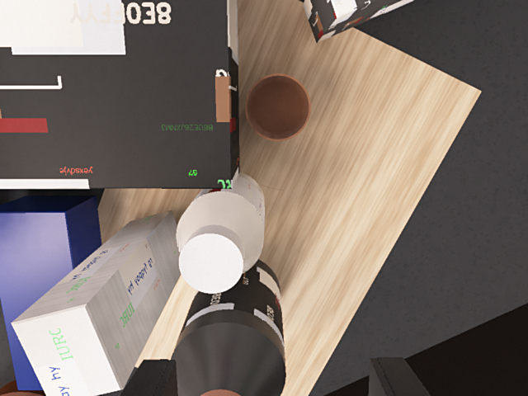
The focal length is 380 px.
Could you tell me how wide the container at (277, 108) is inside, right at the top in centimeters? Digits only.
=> 3.9
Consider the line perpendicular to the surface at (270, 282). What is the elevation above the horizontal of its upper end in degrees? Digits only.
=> 0
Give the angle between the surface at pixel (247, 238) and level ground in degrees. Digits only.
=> 63
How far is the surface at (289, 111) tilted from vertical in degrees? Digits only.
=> 90
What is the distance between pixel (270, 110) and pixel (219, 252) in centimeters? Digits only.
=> 12.5
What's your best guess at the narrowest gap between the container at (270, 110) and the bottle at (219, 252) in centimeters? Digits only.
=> 3.2
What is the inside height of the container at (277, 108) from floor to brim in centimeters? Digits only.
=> 2.7
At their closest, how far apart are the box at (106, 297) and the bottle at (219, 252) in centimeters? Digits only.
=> 2.1
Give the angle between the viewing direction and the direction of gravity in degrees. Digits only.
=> 14
